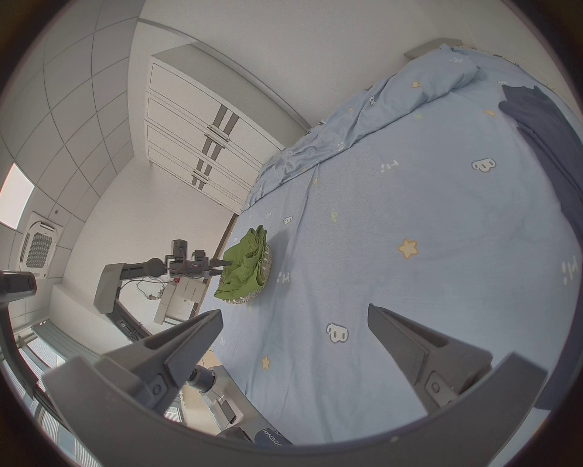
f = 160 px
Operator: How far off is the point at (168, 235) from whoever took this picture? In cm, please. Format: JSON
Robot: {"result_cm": 243.8}
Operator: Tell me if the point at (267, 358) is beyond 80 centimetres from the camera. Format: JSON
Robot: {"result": false}
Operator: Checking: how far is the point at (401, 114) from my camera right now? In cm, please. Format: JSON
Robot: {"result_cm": 38.0}
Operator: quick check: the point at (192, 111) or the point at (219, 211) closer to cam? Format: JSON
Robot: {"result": "point at (192, 111)"}
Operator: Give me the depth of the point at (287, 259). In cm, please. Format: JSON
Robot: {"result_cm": 49.3}
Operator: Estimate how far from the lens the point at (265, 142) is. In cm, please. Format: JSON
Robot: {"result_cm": 125.2}
